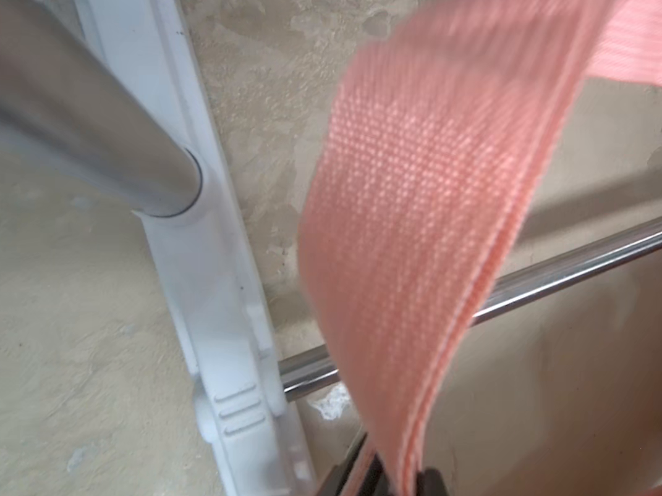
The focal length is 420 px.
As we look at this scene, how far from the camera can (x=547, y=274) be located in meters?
0.202

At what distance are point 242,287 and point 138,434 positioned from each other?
0.284ft

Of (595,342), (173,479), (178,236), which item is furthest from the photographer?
(595,342)

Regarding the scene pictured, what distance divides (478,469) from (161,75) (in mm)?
226

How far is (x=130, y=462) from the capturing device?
197 millimetres

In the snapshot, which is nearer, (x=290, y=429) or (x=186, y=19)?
(x=290, y=429)

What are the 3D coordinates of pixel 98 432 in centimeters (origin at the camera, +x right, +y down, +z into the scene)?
(-9.4, 7.3, 19.6)

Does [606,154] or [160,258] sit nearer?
[160,258]

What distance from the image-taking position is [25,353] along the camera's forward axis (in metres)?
0.194

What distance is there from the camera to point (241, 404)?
0.158 meters

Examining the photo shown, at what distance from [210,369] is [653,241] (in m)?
0.228

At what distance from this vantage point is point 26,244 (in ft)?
0.636

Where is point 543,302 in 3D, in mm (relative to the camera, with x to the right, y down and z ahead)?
(124, 30, 222)

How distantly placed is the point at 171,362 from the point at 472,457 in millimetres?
158

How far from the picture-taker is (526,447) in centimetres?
22.0

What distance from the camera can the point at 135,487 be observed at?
0.648 ft

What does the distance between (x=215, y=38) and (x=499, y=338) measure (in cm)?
19.8

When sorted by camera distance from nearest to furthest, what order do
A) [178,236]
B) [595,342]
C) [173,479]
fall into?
[178,236], [173,479], [595,342]

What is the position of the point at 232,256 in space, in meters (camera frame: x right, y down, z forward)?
(-0.034, 0.003, 0.161)

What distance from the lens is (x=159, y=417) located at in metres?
0.198

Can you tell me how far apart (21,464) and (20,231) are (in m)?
0.088

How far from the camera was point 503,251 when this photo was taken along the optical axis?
6.0 centimetres
